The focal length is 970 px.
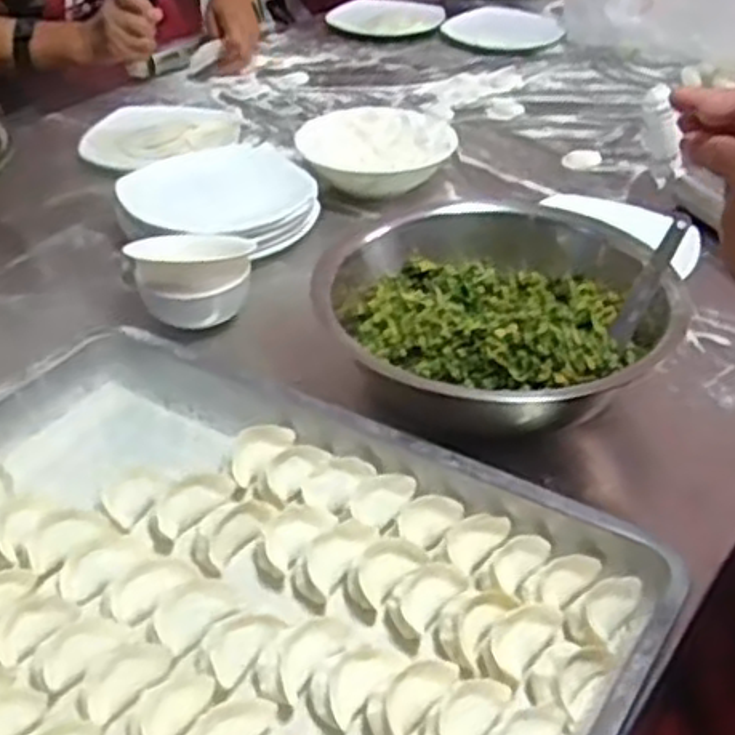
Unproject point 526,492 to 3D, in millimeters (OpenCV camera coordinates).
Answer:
(102, 81, 623)

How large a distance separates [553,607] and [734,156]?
0.898 feet

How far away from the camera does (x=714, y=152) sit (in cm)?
53.1

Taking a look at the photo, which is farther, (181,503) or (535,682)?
(181,503)

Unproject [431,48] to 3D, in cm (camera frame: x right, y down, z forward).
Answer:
(9.9, -49.2, 151.4)

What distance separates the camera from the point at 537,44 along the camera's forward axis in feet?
4.98

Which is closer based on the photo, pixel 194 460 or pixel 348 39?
pixel 194 460

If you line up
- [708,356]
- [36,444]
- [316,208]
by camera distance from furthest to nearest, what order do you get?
[316,208]
[708,356]
[36,444]

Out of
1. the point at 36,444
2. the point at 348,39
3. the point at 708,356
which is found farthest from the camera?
the point at 348,39

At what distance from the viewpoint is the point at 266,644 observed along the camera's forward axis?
561 mm

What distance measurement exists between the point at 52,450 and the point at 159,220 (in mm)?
323

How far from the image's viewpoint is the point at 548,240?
798 millimetres

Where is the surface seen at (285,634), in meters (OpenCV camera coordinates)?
(-0.047, 0.155, 0.558)

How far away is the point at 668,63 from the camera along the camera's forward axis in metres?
1.43

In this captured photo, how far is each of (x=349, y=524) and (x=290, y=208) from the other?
17.34 inches

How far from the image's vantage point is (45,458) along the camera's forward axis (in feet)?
2.35

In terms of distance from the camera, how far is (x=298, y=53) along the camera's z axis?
1.48 metres

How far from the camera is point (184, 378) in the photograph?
0.75 meters

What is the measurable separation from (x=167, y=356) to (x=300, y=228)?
29.2 cm

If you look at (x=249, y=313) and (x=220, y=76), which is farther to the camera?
(x=220, y=76)

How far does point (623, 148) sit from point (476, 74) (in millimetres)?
313

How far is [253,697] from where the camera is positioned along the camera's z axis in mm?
540

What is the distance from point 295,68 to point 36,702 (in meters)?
1.09
